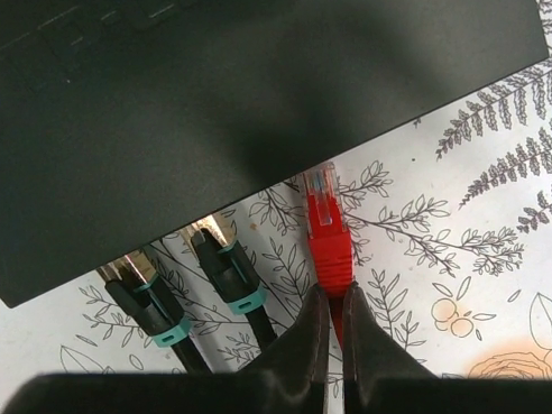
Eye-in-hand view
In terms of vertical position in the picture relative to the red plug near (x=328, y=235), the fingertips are further down.
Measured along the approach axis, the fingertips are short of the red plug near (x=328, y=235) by 0.006 m.
